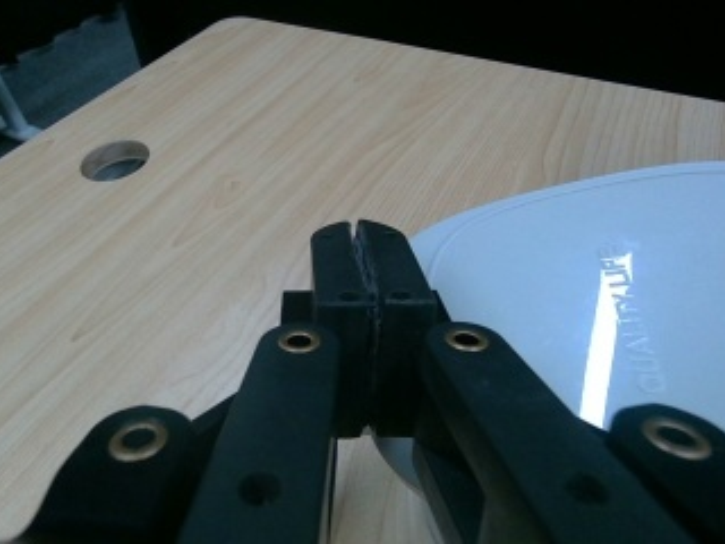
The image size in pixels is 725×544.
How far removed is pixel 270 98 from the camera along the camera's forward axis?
0.394 meters

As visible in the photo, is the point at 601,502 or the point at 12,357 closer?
the point at 601,502

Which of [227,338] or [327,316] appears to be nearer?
[327,316]

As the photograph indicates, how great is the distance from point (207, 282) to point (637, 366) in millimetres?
219

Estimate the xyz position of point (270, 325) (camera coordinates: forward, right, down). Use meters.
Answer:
(0.247, -0.047, 0.027)

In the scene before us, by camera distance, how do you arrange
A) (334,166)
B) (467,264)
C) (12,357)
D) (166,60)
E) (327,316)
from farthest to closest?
(166,60), (334,166), (12,357), (467,264), (327,316)

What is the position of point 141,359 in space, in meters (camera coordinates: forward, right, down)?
(0.233, -0.109, 0.043)

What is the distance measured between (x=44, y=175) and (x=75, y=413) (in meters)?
0.200

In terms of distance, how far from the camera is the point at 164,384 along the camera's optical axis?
0.736 ft

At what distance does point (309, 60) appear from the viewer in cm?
43.9

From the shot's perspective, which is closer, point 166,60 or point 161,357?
point 161,357

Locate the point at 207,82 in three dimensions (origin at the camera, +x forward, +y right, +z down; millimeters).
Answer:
(414, -135, -164)

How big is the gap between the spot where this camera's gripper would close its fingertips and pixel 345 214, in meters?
0.194

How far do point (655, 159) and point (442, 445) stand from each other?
0.330m

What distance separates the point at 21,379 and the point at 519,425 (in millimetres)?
248

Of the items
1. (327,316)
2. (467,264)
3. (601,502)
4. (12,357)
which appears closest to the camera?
(601,502)

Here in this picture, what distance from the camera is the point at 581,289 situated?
0.102 metres

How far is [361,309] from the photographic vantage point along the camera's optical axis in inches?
3.36

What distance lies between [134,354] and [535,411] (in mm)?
219

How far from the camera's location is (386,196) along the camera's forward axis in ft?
1.031

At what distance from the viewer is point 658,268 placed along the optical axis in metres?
0.100

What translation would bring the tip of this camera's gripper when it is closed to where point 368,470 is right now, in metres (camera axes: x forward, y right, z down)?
(0.087, 0.002, 0.078)

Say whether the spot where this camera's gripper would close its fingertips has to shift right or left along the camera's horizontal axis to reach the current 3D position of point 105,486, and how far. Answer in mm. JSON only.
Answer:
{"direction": "left", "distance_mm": 28}

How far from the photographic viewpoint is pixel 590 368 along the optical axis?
97 mm

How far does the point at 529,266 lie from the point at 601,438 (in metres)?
0.047

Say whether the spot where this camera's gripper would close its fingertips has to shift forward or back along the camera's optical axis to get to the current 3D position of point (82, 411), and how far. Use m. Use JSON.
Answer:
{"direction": "forward", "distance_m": 0.102}

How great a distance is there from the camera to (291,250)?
0.282 metres
